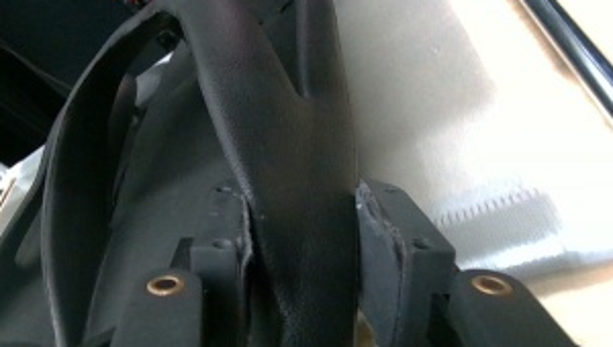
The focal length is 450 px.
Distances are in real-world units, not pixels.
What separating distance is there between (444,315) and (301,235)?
3.2cm

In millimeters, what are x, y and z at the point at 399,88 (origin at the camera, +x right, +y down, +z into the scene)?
(39, -36, 194)

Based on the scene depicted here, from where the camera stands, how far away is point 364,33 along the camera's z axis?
0.236 metres

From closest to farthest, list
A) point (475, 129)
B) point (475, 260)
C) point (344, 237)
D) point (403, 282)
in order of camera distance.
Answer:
1. point (403, 282)
2. point (344, 237)
3. point (475, 260)
4. point (475, 129)

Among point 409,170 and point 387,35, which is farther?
point 387,35

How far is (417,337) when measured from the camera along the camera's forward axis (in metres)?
0.077

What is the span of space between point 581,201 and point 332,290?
7.7 centimetres

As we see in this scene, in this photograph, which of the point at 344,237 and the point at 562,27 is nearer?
the point at 344,237

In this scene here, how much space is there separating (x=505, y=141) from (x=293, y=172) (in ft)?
0.277

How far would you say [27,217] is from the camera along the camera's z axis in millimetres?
247

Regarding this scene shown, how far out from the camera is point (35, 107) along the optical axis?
1355mm

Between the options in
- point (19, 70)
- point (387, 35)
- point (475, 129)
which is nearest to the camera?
point (475, 129)

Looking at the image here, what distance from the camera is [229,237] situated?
2.96 inches

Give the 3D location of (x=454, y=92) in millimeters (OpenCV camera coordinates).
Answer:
(56, -31, 175)

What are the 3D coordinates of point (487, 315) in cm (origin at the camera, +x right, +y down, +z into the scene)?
(2.5, 2.0, 6.4)

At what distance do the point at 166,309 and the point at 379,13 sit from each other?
0.214m

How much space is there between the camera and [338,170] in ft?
0.358

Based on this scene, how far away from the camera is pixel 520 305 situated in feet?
0.221

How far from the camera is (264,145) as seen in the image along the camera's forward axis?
3.85 inches

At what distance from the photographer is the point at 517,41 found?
0.176 m

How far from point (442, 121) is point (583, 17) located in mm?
59

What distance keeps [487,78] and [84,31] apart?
1598mm

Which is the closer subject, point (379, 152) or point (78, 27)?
point (379, 152)
